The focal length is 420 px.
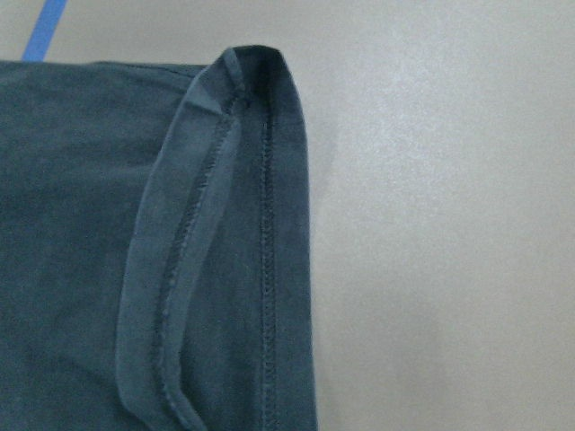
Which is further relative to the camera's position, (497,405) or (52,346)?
(497,405)

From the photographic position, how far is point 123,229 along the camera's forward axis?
0.534 feet

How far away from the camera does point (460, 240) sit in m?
0.19

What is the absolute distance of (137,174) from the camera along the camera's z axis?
0.17 meters

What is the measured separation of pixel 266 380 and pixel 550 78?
207mm

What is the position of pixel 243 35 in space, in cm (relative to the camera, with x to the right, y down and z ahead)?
(-2.3, -9.0, 20.9)

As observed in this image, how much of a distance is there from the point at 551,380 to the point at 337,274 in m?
0.10

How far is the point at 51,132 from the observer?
6.82 inches

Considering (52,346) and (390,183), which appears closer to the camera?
(52,346)

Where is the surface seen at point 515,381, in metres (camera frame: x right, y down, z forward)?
(0.096, 0.071, 0.176)

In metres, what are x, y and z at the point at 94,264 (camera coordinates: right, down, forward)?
(-0.075, 0.019, 0.160)

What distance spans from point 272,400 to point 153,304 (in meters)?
0.06

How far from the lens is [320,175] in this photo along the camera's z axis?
0.19m

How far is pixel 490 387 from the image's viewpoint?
0.17 meters

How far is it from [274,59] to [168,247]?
9.5cm

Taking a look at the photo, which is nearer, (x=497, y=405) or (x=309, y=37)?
(x=497, y=405)

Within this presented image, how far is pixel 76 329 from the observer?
154 millimetres

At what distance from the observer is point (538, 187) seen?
201 millimetres

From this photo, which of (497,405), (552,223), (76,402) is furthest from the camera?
(552,223)

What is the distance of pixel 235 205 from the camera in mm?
181

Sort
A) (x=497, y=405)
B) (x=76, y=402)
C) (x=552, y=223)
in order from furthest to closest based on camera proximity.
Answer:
(x=552, y=223) → (x=497, y=405) → (x=76, y=402)

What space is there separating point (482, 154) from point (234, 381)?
0.15 metres

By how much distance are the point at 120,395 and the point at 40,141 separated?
106 mm
